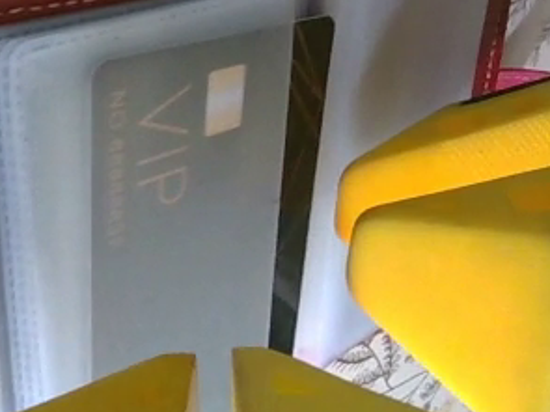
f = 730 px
<question>The spot at pixel 426,21 vs the grey card seen at 178,215, which is nearer the lens?</question>
<answer>the grey card seen at 178,215</answer>
<question>The spot at pixel 60,15 vs the spot at pixel 407,96, which is nearer the lens?</question>
<answer>the spot at pixel 60,15</answer>
<question>The spot at pixel 56,230 vs the spot at pixel 211,250, which is nearer the lens?</question>
<answer>the spot at pixel 56,230</answer>
<question>Looking at this photo, what's the depth of the spot at pixel 135,196 in metres? Roughly is fine.</question>
<answer>approx. 0.11 metres</answer>
<question>At what distance from the camera does the spot at pixel 123,289 appear in metres? Roughly is fine.</question>
<answer>approx. 0.11 metres</answer>
